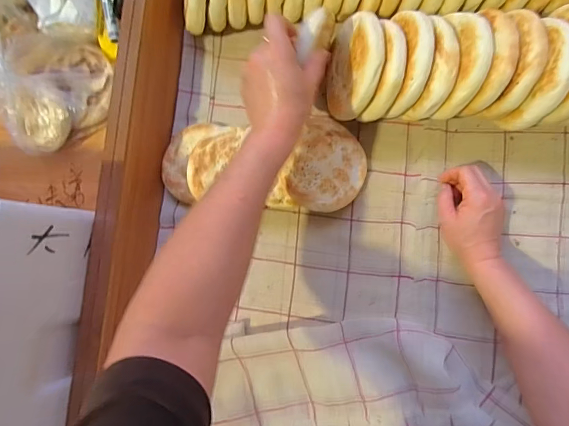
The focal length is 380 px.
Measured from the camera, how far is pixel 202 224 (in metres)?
0.343

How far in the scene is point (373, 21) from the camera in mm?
427

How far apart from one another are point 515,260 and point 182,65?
54.8cm

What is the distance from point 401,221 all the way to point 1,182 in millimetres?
639

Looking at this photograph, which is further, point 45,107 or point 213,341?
point 45,107

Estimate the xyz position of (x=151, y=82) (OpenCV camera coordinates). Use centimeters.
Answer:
(-17.6, -17.8, 54.9)

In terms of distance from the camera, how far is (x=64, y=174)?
0.645 m

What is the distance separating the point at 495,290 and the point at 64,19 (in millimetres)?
695

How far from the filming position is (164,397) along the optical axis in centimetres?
25.3

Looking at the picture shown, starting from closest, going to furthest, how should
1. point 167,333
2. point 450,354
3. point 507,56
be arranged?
point 167,333 → point 507,56 → point 450,354

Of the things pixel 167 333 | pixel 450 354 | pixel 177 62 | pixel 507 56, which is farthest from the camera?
pixel 177 62

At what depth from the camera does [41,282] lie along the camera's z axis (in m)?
0.453

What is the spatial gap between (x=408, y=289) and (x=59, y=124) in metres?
0.554

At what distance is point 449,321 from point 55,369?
468 mm

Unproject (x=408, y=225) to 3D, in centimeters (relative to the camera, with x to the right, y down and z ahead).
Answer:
(16.8, 1.7, 48.9)

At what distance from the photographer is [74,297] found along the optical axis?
49.3 centimetres

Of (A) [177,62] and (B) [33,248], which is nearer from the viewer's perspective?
(B) [33,248]

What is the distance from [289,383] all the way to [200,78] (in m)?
0.455

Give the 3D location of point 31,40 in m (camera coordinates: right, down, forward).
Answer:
(-0.368, -0.257, 0.627)

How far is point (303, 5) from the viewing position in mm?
488

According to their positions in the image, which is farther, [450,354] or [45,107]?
[45,107]

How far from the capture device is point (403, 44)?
1.363 feet

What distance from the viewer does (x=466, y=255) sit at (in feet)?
1.372
